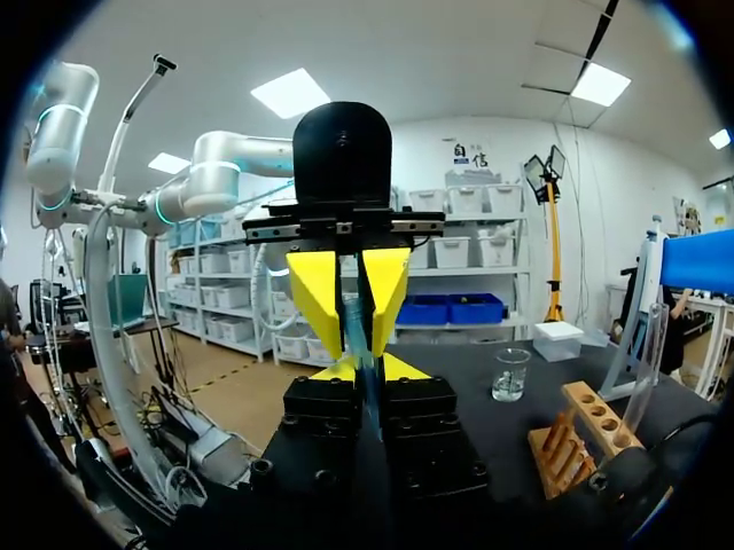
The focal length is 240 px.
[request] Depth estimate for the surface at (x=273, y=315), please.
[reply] 2.23 m
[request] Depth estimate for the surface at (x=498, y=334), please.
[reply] 1.99 m
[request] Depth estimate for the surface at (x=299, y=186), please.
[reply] 0.16 m
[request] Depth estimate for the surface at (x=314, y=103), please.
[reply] 1.93 m
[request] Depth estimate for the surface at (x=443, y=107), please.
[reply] 2.06 m
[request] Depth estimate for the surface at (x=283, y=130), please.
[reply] 2.42 m
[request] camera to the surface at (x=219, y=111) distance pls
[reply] 1.80 m
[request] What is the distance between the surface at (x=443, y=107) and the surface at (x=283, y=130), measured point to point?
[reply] 1.84 m
